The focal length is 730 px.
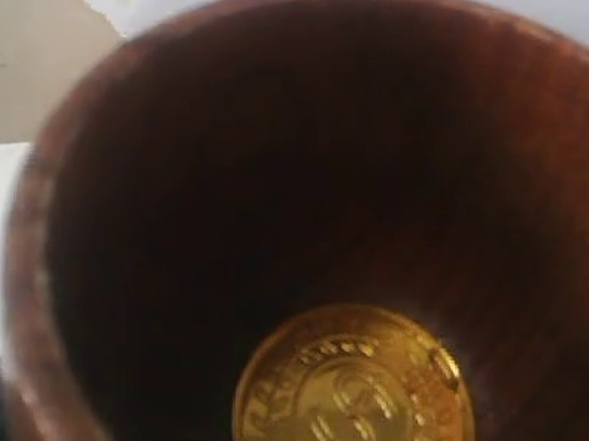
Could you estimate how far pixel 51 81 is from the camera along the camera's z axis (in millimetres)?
435

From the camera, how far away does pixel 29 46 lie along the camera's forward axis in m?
0.419

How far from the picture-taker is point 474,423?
120mm

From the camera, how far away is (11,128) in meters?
0.451

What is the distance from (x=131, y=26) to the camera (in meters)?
0.422

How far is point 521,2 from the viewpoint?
457 millimetres

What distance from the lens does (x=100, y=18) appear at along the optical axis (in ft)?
1.363

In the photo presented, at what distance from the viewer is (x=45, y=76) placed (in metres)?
0.433
